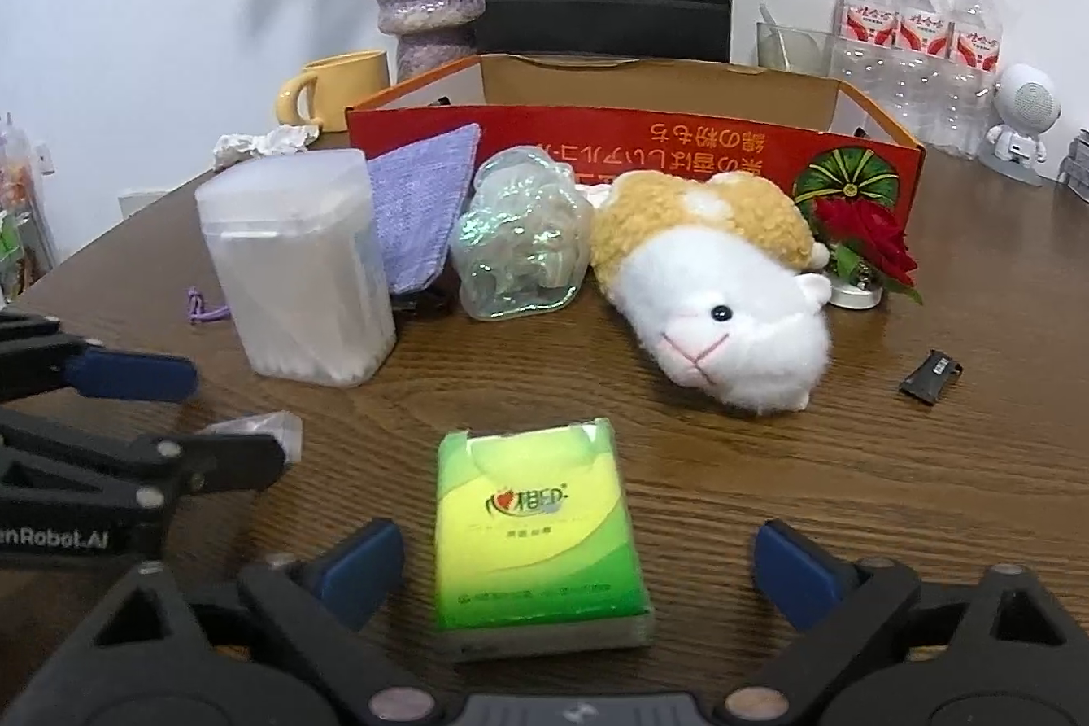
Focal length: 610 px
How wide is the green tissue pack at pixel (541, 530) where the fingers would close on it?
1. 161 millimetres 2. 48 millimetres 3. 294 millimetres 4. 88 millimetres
2
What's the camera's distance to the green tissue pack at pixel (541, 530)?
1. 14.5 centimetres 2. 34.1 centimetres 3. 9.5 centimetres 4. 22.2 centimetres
1
